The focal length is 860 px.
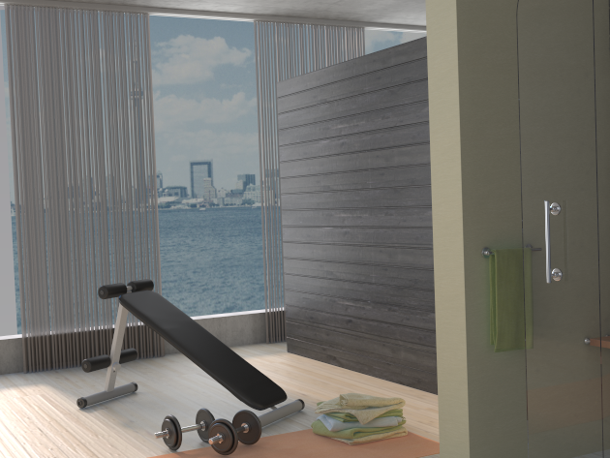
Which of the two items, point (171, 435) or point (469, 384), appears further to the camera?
point (171, 435)

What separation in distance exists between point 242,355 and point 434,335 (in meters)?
2.03

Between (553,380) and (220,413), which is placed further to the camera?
(220,413)

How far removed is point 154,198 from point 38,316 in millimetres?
1284

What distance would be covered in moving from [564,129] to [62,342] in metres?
4.46

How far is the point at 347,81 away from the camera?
5.90 m

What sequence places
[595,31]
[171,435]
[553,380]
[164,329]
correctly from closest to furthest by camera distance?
[595,31], [553,380], [171,435], [164,329]

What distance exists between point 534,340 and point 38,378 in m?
4.01

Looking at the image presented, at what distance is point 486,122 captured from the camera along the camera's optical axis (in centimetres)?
364

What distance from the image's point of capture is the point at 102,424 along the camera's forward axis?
4.72 meters

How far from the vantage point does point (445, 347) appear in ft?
12.2

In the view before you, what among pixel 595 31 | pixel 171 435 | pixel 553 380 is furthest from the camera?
pixel 171 435

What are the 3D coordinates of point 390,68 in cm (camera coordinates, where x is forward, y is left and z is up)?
(547, -54, 101)

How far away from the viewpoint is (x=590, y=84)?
9.90 ft

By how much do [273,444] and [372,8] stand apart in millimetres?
4168

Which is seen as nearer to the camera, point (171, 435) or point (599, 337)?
point (599, 337)

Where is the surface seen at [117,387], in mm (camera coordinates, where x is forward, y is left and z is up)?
(5384, 1190, -1009)

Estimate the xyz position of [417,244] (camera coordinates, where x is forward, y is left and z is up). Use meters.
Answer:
(5.31, -0.69, -0.10)

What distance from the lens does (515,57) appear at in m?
3.72

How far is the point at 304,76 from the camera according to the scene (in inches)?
252

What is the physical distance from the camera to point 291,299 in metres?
6.74

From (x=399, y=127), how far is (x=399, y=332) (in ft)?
4.27

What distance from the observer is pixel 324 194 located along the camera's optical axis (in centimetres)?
623
